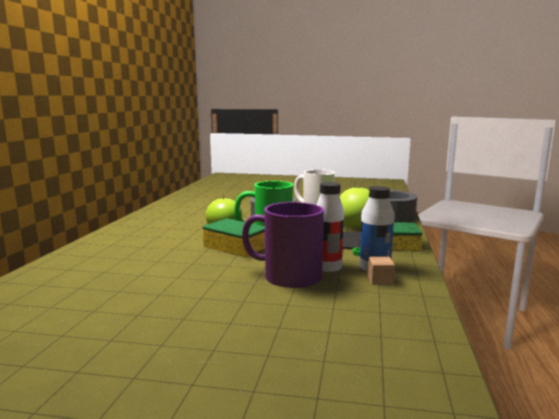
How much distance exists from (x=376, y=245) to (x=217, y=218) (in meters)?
0.305

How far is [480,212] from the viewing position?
186.7cm

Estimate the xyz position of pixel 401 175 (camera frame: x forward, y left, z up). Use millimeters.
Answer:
(1379, -382, 105)

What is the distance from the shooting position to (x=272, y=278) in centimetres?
61.0

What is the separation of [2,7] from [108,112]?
1.005ft

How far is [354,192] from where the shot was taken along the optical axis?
84.5 centimetres

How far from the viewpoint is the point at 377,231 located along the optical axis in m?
0.634

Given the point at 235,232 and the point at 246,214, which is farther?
the point at 246,214

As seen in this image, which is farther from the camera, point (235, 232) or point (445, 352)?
point (235, 232)

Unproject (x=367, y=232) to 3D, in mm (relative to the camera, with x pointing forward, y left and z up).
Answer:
(642, -128, -34)

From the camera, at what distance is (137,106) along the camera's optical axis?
3.605 feet

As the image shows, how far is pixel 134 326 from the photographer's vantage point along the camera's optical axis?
0.504 metres

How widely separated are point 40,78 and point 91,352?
1.758 ft

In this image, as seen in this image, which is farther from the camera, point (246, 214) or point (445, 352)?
point (246, 214)

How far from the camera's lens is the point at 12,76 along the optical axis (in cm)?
72.1

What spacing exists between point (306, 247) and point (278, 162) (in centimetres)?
88.4

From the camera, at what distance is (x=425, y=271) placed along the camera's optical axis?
0.650 meters
